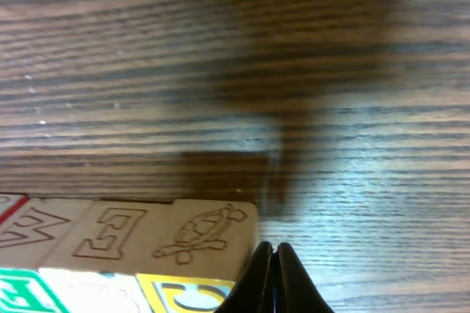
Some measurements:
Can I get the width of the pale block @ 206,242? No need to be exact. The physical width of the pale block @ 206,242 comes out to 0.03 m.
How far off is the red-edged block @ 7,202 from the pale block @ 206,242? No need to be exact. The segment joining the pale block @ 206,242 and the red-edged block @ 7,202 has a length of 0.08 m.
